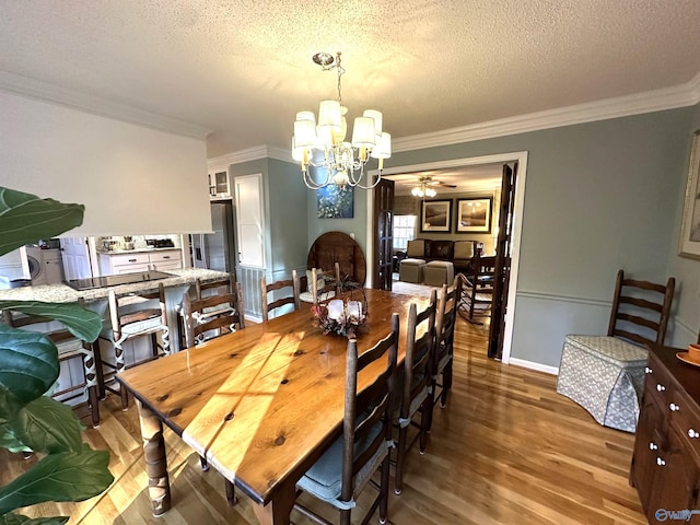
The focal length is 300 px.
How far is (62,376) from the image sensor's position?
2316 mm

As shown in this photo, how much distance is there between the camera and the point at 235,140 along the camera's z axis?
370 cm

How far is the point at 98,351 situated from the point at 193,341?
1.24 meters

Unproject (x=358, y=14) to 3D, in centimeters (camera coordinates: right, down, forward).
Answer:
(4, -122, 149)

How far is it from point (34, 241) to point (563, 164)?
344 cm

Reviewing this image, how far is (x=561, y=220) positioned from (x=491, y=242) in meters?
5.60

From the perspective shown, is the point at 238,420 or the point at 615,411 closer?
the point at 238,420

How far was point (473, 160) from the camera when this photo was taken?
10.5 feet

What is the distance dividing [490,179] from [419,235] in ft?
8.95

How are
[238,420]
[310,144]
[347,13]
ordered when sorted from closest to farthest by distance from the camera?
[238,420], [347,13], [310,144]

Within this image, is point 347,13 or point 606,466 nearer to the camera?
point 347,13

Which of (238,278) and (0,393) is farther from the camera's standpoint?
(238,278)

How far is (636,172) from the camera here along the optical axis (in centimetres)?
248

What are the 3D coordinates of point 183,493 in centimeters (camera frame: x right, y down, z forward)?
(-91, 126, 166)

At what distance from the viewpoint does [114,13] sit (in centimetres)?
150

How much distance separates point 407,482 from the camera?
1.74m

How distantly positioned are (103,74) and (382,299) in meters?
2.67

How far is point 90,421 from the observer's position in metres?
2.19

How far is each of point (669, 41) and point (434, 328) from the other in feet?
6.77

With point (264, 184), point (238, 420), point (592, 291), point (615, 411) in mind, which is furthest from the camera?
point (264, 184)

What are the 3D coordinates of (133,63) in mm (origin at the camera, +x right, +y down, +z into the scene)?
(-1398, -1285, 1965)

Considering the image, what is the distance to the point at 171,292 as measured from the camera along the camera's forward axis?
2.86 metres

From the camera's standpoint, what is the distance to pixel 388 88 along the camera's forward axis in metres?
2.28
